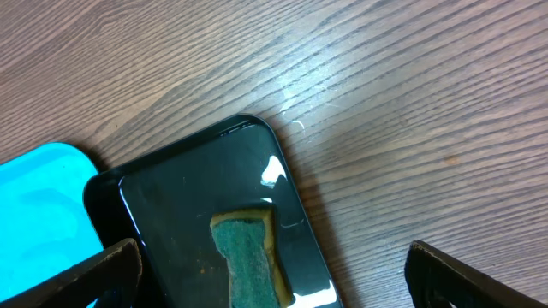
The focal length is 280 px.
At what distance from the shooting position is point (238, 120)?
23.0cm

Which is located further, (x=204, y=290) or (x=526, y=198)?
(x=204, y=290)

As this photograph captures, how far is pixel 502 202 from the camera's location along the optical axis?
222 mm

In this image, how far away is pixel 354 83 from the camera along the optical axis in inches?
9.04

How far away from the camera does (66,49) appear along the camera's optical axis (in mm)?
274

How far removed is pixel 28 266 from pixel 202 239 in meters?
0.23

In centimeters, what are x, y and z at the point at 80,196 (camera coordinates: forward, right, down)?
(29.3, -20.3, 4.6)

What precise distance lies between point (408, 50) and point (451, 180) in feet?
0.37

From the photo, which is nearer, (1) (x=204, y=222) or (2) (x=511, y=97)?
(2) (x=511, y=97)

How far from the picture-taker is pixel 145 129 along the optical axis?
270mm

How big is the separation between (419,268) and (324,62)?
0.18 meters

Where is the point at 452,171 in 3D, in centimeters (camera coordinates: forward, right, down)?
(22.5, 14.8, 1.5)

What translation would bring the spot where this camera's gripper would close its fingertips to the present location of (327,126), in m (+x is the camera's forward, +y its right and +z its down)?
(0.144, 0.048, -0.058)

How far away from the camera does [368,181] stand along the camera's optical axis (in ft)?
0.79

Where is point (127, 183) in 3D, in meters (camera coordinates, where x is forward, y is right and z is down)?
(0.278, -0.145, 0.031)

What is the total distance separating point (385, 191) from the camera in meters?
0.24

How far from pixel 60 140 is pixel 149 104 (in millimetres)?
114

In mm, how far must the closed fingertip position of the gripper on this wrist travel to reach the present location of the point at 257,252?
154

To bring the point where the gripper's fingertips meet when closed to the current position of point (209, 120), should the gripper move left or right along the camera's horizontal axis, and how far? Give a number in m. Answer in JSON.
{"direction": "left", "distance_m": 0.057}

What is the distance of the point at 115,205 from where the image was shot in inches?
10.73

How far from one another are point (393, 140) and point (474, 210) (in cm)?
8.8

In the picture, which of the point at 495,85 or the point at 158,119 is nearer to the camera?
the point at 495,85

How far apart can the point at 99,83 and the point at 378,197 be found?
0.28m

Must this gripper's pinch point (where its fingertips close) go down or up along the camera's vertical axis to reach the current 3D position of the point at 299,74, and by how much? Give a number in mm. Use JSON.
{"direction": "up", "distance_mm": 102}

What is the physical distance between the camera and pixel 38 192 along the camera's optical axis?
0.991 feet
